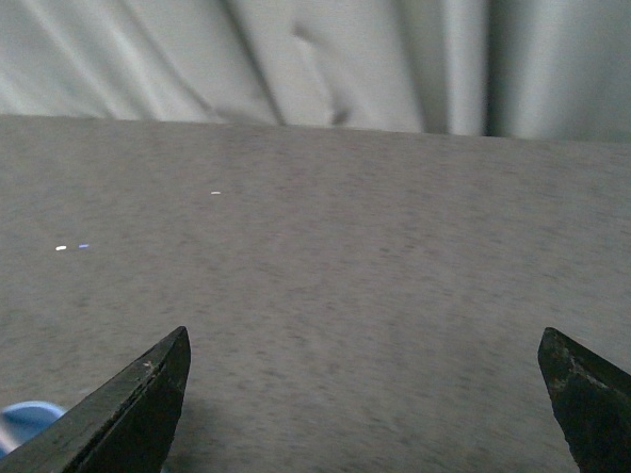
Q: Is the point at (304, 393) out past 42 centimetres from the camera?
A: no
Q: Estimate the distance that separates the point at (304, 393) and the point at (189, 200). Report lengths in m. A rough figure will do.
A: around 0.23 metres
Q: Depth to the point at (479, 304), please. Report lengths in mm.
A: around 283 millimetres
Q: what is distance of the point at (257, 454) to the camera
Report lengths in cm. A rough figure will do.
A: around 26 centimetres
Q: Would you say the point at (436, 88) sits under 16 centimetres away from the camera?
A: no
